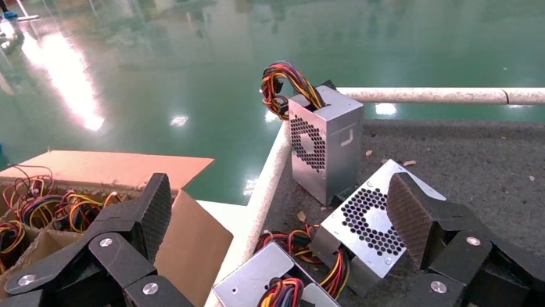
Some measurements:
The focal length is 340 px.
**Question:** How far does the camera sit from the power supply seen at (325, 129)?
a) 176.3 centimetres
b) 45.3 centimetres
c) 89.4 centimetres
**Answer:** b)

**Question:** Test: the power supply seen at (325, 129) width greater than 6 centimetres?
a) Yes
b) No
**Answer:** a)

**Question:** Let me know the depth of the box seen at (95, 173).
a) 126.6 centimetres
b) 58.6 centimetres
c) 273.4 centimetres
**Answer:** b)

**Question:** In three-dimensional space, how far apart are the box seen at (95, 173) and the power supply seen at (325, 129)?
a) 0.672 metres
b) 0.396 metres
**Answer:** b)

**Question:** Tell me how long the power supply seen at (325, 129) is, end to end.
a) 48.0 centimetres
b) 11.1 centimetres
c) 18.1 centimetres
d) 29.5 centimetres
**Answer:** c)

